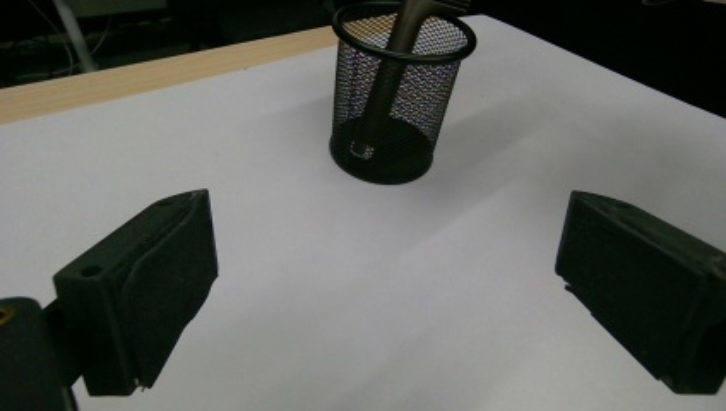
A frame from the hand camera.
(1) Compute the depth of the cup at pixel (394, 95) in camera coordinates.
A. 19.2 in B. 41.8 in C. 91.0 in D. 8.8 in
Solution: D
(2) How far off is the spot at pixel (117, 47) from whoever took this picture?
A. 37.1 in B. 63.4 in
Solution: B
(3) depth of the spot at pixel (696, 175)
A. 55.7 in B. 6.3 in C. 26.9 in D. 13.0 in
Solution: D
